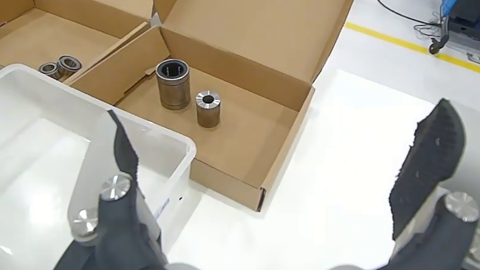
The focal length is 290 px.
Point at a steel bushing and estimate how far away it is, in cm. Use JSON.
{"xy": [173, 81], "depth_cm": 44.4}
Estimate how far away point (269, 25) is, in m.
0.51
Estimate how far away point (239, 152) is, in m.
0.45
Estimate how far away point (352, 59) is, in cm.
176.0
